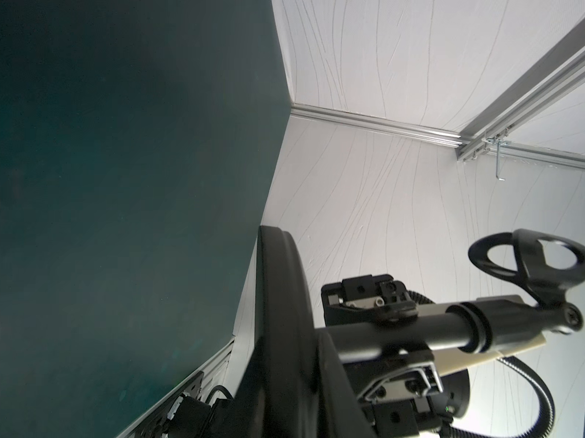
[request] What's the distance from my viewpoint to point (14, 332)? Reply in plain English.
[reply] The depth is 7.1 inches.
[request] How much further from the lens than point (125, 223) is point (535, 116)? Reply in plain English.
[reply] That's about 14.1 inches.
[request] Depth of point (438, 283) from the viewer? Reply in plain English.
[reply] 28.5 inches or so.
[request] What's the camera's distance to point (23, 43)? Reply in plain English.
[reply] The camera is 5.8 inches from point (23, 43).
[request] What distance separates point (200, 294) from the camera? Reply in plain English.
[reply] It's roughly 18.1 inches from the lens.
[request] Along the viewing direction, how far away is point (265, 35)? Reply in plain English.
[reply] It's roughly 18.3 inches from the lens.
